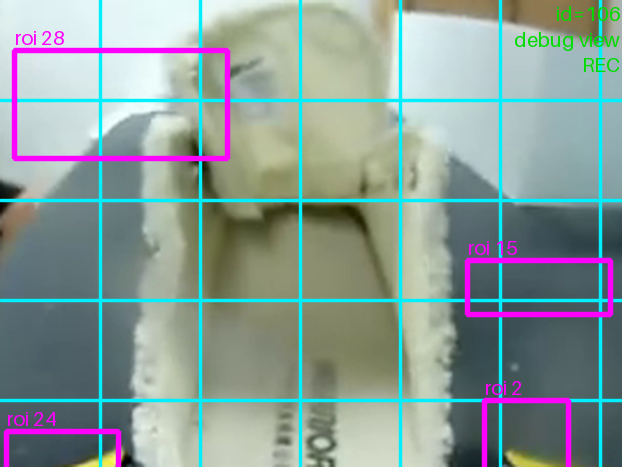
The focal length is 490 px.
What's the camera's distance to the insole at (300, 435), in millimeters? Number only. 130
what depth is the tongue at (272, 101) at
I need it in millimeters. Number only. 195
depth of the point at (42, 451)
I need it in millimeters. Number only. 150
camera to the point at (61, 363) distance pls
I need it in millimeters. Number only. 195
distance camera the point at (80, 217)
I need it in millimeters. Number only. 343
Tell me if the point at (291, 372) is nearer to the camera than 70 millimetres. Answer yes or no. no
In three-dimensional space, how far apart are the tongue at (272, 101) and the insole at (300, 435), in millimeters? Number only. 129
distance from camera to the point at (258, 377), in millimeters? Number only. 149
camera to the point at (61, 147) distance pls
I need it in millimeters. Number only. 1485
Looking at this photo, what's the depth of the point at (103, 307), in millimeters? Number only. 237
